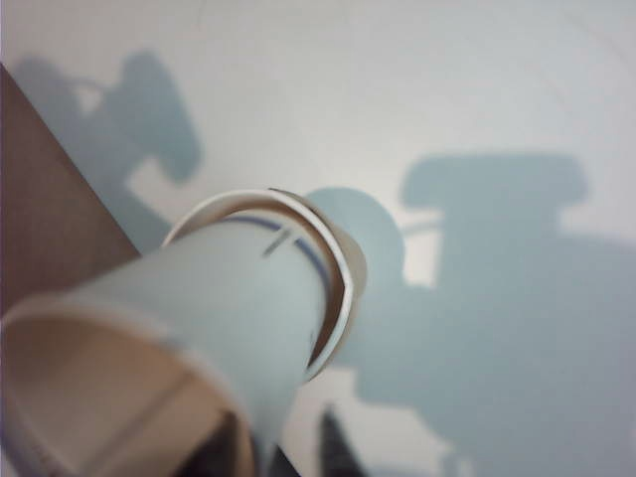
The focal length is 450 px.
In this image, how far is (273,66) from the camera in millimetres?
261

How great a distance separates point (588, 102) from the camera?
218mm

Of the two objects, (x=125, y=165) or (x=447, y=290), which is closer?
(x=447, y=290)

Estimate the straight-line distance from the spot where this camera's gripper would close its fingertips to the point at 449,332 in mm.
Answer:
159

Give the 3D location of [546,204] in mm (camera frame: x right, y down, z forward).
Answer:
(109, -16, 223)

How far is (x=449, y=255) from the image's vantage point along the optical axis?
9.27 inches

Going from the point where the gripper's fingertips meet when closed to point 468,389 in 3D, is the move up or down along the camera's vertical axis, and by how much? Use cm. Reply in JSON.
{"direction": "down", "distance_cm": 4.1}

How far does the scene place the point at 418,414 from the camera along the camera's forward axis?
0.789ft

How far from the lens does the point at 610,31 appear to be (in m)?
0.215

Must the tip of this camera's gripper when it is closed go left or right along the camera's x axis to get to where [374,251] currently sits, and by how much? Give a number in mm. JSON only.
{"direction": "right", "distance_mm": 36}

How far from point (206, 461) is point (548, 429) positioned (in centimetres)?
20.4

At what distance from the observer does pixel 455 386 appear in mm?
235

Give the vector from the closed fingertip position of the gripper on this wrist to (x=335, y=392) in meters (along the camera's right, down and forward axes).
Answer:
(0.015, 0.049, 0.156)

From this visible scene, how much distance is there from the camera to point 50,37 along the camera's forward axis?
11.91 inches

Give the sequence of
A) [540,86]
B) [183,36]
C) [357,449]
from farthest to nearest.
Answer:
[183,36], [357,449], [540,86]

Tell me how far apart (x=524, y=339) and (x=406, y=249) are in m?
0.072

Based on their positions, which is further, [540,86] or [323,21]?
[323,21]

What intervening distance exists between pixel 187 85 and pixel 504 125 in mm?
183

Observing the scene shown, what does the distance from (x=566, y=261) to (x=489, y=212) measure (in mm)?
43

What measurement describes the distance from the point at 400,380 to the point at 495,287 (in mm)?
70

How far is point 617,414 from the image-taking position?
0.216m

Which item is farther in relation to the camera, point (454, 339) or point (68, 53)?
point (68, 53)

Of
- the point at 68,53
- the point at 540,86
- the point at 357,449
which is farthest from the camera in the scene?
the point at 68,53

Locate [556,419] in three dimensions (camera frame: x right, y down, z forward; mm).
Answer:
(114, 90, 223)

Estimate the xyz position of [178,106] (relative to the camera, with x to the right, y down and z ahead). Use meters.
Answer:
(-0.089, -0.080, 0.277)

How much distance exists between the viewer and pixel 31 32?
307 millimetres

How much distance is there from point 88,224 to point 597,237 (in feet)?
0.956
